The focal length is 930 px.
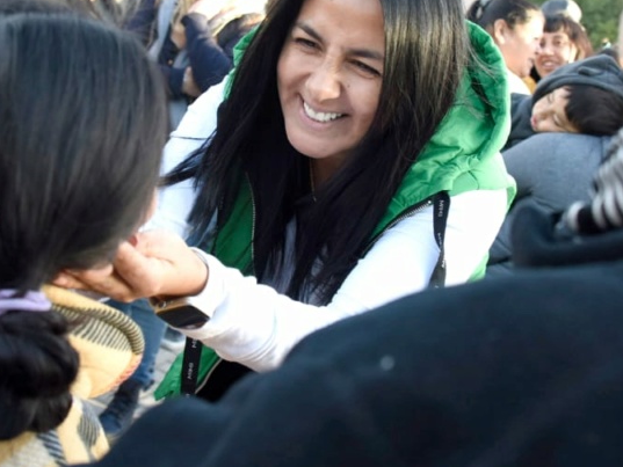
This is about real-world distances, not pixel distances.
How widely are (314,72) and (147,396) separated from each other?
240 centimetres

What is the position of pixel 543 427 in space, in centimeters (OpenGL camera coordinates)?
(17, -14, -68)

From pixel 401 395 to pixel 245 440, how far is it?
0.42ft

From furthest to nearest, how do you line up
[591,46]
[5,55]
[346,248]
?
[591,46] > [346,248] > [5,55]

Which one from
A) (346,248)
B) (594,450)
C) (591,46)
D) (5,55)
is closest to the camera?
(594,450)

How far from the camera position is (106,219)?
1.09 m

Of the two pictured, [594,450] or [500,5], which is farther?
[500,5]

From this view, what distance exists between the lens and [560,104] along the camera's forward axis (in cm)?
355

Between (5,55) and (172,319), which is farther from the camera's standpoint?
(172,319)

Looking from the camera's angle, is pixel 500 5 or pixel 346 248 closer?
pixel 346 248

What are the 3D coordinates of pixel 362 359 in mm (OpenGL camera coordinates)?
(39, -98, -730)

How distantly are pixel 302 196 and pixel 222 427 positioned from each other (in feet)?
5.06

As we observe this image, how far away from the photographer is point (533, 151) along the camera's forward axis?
336cm

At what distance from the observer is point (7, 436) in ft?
3.42

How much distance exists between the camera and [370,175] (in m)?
2.12

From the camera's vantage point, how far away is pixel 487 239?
210cm

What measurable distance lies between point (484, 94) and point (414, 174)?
29cm

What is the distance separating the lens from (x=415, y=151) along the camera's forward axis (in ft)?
6.93

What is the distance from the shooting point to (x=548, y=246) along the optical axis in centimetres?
83

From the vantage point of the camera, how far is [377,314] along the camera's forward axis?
2.57ft

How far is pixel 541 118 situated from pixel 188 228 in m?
1.98

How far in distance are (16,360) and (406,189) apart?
1.21 meters

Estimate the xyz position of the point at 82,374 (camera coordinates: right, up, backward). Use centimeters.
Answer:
(-29, -18, -117)
